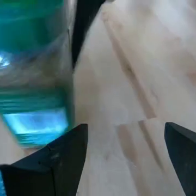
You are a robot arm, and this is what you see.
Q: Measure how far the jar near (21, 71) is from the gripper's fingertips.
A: Approximately 6.6 cm.
